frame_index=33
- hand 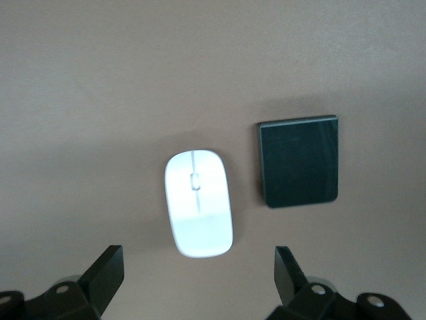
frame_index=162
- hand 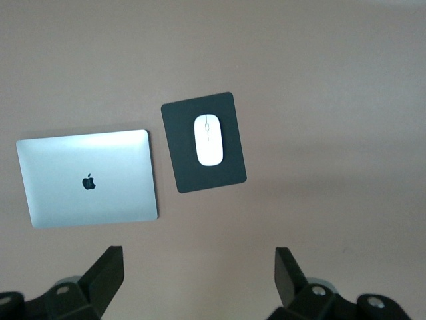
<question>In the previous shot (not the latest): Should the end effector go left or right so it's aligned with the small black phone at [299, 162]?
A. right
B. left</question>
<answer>A. right</answer>
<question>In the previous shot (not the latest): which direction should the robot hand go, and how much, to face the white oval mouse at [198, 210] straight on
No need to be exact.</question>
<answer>Left 1 centimeter, up 1 centimeter.</answer>
